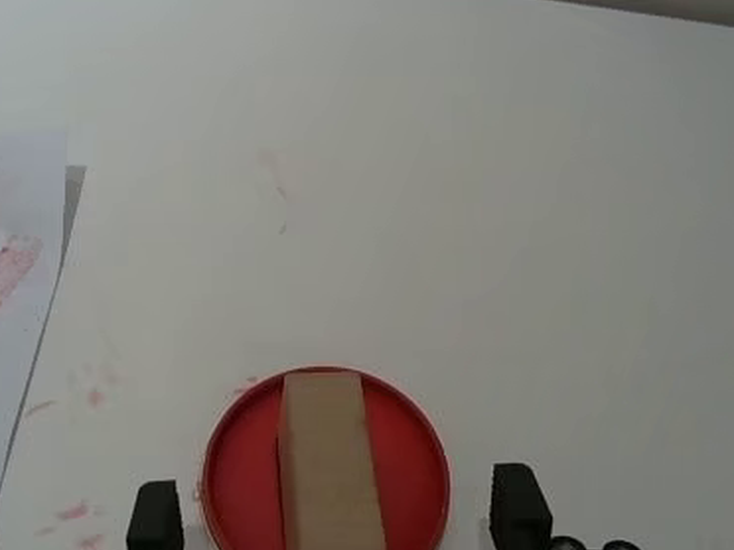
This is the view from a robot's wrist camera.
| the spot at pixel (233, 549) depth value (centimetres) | 19.7 |
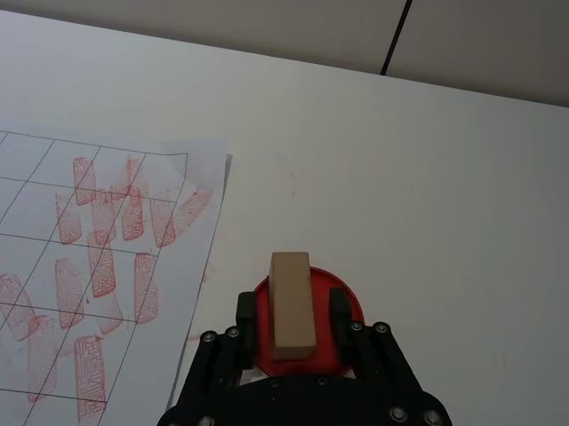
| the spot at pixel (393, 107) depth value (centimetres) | 31.0 |
